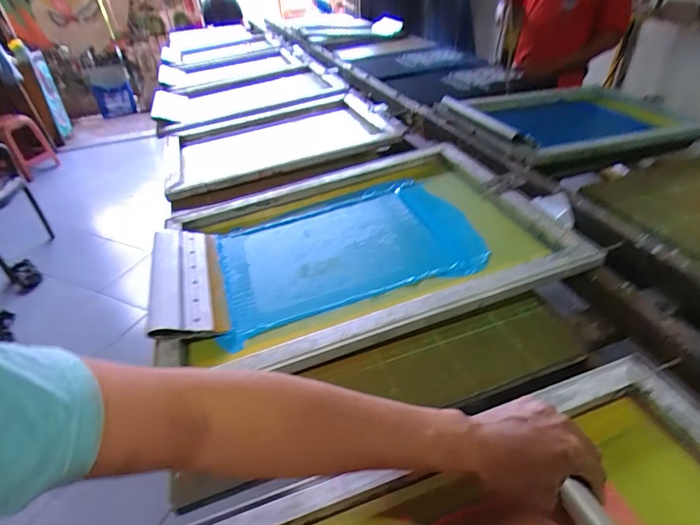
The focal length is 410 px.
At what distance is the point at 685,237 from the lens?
0.82 m

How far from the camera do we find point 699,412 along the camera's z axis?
1.606 feet

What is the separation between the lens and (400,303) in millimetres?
653

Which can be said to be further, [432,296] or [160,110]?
[160,110]

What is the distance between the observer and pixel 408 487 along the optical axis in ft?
1.55

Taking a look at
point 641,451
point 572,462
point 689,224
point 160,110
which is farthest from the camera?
point 160,110

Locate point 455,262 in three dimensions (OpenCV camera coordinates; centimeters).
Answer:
(18.9, 0.1, 73.8)

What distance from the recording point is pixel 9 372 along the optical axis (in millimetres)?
221

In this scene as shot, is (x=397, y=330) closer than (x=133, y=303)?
Yes

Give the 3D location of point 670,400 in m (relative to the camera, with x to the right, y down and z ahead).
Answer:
(0.394, 0.169, 0.505)

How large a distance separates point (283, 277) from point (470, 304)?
0.35 m

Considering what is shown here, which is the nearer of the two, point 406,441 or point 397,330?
point 406,441

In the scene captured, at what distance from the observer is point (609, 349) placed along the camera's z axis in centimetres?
66.6

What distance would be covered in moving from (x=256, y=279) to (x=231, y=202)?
257 millimetres

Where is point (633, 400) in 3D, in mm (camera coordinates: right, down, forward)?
(356, 174, 516)

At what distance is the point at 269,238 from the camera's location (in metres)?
0.88

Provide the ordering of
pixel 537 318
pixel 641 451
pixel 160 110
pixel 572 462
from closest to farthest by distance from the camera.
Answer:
1. pixel 572 462
2. pixel 641 451
3. pixel 537 318
4. pixel 160 110

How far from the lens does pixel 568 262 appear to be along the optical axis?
662mm

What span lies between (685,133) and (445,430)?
4.044ft

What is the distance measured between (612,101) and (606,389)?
1190 mm

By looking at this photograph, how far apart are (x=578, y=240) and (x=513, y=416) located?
44.7 cm

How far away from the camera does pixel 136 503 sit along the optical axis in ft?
1.58

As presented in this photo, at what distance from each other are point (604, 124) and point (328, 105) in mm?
957
